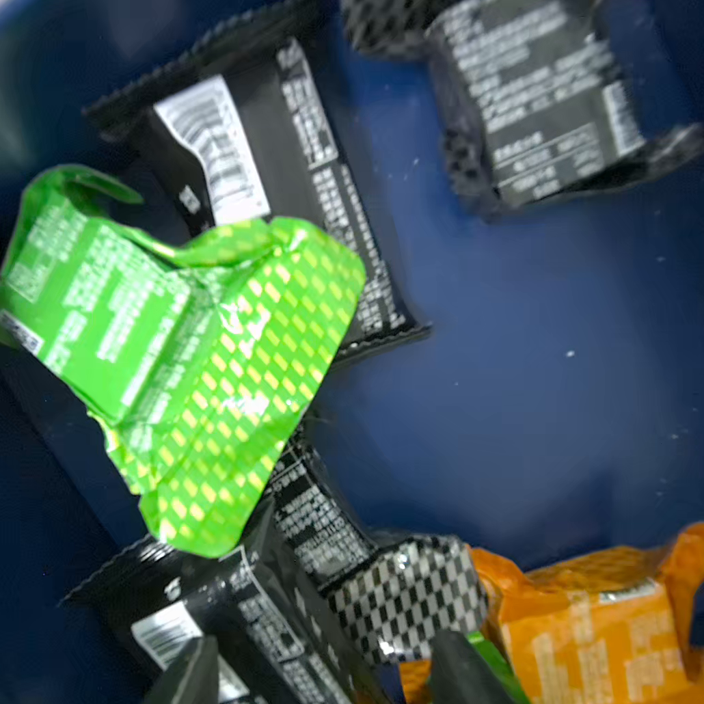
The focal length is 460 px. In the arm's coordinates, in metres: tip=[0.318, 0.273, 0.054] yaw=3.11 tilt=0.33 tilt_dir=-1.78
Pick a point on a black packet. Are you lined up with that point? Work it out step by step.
Black packet: at (294, 699)
Where the gripper would land: (321, 644)
Offset right in the image ≈ -0.006 m
Offset up in the image ≈ -0.013 m
Image right, in the arm's axes = (cos(yaw), sin(yaw)) = (cos(3.11), sin(3.11)) = (-1.000, 0.032)
Image up, in the arm's axes = (-sin(yaw), cos(yaw)) = (-0.032, -1.000)
Move = offset right * image right + offset up * image up = -0.006 * (-1.000, 0.032) + (-0.013) * (-0.032, -1.000) = (0.006, 0.013) m
Goal = tip + move = (0.318, 0.273) + (0.006, 0.013) = (0.324, 0.286) m
Distance to move = sqrt(0.006^2 + 0.013^2) = 0.014 m
Lined up (within 0.02 m)? 0.014 < 0.02, so yes
